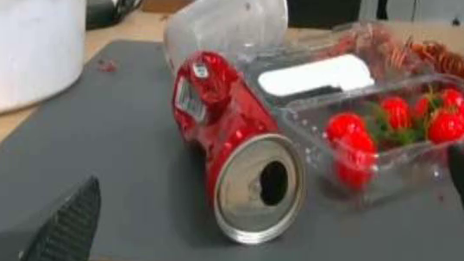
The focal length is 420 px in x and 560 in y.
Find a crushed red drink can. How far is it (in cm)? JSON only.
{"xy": [254, 175], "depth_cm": 23.2}
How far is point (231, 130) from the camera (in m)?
0.23
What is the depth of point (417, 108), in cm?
35.7
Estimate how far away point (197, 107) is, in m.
0.31
